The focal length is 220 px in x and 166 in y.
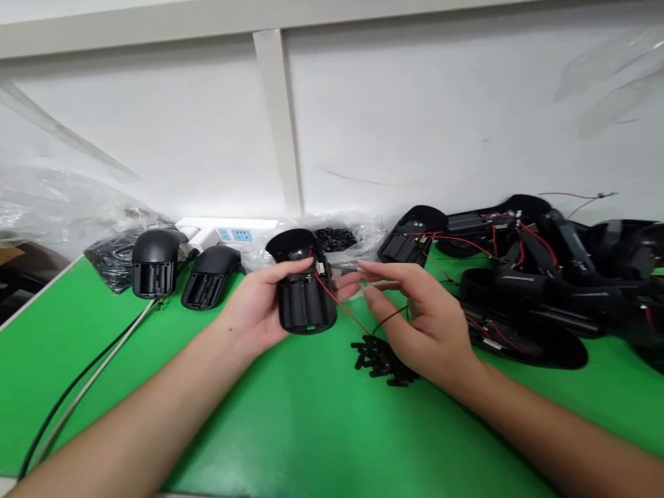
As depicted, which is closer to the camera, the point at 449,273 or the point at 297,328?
the point at 297,328

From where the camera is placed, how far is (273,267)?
20.5 centimetres

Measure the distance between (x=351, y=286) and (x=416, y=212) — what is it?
0.21 metres

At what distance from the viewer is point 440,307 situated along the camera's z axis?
0.18 metres

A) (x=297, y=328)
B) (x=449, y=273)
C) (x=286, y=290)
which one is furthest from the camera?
(x=449, y=273)

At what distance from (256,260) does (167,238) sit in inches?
5.78

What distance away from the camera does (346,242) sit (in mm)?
371

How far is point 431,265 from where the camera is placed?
348 mm

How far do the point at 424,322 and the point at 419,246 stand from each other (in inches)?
7.20

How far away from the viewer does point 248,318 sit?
186 mm

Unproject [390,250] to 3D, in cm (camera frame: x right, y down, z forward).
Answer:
(8.1, 0.3, 32.0)

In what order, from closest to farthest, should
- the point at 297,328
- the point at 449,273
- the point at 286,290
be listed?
1. the point at 297,328
2. the point at 286,290
3. the point at 449,273

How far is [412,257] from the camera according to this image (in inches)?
12.96

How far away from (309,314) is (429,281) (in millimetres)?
112

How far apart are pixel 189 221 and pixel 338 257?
11.02 inches

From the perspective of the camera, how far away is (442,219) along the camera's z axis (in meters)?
0.35

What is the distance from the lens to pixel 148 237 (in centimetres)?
28.1

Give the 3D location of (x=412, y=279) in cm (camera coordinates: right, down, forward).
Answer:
(6.7, 3.4, 19.6)

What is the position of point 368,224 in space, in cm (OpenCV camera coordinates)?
(5.3, -5.0, 33.7)

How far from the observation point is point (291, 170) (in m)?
0.29

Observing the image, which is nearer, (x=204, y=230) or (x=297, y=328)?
(x=297, y=328)

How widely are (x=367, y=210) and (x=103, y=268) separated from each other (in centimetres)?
43.9

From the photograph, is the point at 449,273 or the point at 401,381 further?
the point at 449,273
